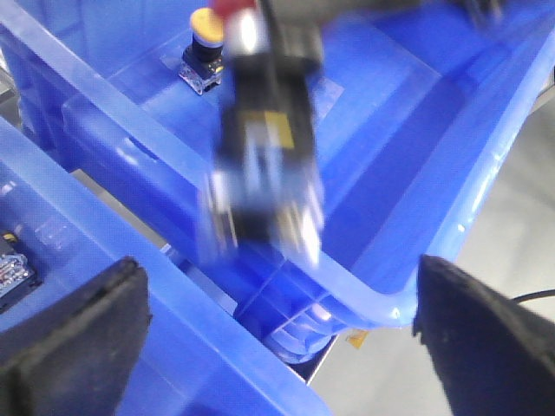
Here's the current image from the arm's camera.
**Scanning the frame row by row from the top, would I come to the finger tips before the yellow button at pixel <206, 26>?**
No.

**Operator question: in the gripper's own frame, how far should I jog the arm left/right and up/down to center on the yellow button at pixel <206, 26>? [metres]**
Left: 0.062 metres; up: 0.075 metres.

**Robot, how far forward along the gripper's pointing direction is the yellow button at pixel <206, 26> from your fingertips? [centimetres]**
33.4 centimetres.

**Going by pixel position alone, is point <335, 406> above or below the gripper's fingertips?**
Below.

